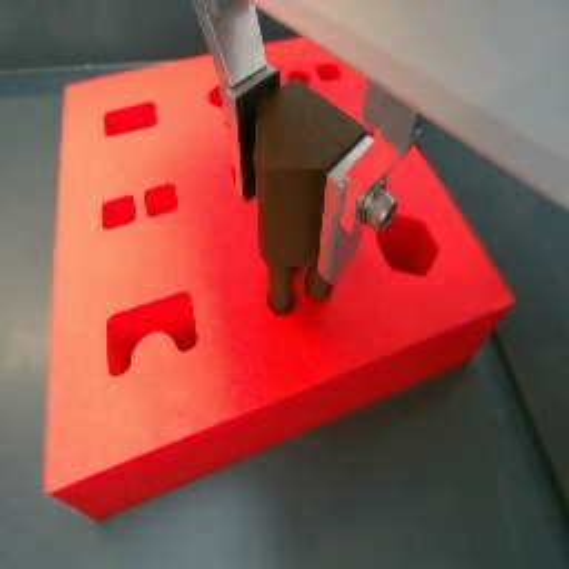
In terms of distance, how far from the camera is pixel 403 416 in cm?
20.3

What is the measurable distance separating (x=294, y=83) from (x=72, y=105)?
19.5 centimetres

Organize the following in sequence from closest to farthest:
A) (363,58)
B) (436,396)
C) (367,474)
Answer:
(363,58) → (367,474) → (436,396)

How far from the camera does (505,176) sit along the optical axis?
24.5 cm

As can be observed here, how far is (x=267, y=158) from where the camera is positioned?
0.120m

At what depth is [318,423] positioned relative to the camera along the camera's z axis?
19.7 centimetres

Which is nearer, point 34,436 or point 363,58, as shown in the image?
point 363,58

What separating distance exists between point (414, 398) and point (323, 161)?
139 mm

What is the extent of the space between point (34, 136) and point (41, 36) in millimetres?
94

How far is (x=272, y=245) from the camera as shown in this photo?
0.469ft

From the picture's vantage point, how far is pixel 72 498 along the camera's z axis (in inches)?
5.78

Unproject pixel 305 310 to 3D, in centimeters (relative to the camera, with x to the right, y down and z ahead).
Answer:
(1.4, 1.0, 17.6)

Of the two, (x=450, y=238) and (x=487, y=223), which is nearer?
(x=450, y=238)

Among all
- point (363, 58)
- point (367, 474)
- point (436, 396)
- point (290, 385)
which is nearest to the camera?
point (363, 58)

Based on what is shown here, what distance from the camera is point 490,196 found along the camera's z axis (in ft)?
0.819

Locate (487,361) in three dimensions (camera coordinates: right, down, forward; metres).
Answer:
(0.134, 0.037, 0.220)

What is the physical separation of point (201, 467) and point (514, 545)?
0.162 metres

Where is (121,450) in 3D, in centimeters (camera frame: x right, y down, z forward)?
(-6.5, 5.2, 14.3)

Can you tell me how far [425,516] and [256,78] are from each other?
0.179 m

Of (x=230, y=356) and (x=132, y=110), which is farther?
(x=132, y=110)

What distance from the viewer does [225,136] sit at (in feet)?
0.776

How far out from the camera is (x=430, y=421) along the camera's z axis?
7.95 inches
